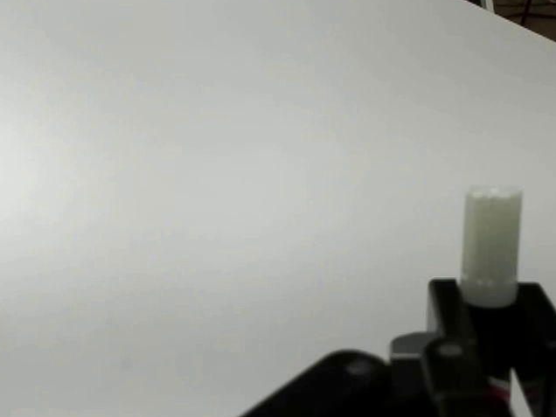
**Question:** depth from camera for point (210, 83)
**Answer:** 52 centimeters.

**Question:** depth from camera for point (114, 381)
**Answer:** 35 centimeters.

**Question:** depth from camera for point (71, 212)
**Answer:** 42 centimeters.

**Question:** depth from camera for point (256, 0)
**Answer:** 61 centimeters.

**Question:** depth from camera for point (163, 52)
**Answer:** 53 centimeters.

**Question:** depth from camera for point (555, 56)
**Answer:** 66 centimeters.

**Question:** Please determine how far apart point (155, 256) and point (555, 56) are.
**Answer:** 48 centimeters.

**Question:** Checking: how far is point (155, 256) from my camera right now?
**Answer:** 41 centimeters.

